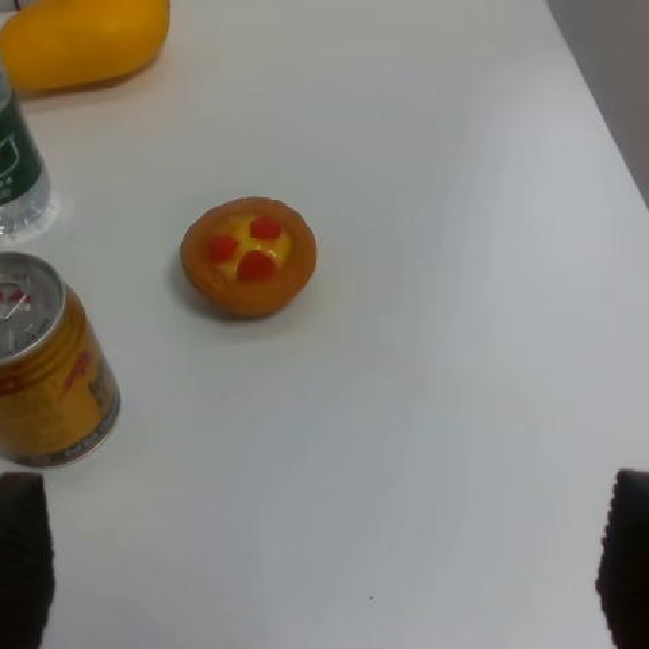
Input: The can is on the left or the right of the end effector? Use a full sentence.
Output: To grasp the can, the jaws have to slide left.
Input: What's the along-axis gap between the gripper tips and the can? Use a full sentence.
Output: Only counting the approach direction, the can is forward of the fingertip plane by 8.4 inches.
